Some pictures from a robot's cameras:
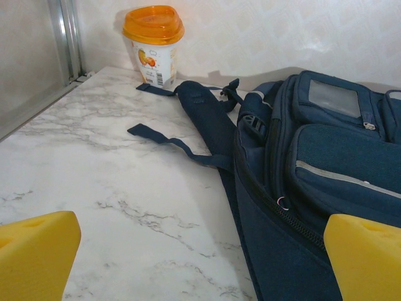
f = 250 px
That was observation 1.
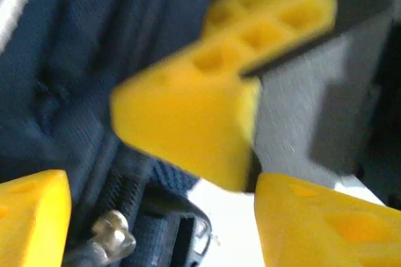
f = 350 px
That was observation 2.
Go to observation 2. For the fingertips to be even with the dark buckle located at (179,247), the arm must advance 0.7 centimeters.
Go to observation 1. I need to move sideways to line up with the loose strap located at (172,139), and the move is 3.9 centimeters left.
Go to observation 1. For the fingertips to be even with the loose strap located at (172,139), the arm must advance 20.8 centimeters.
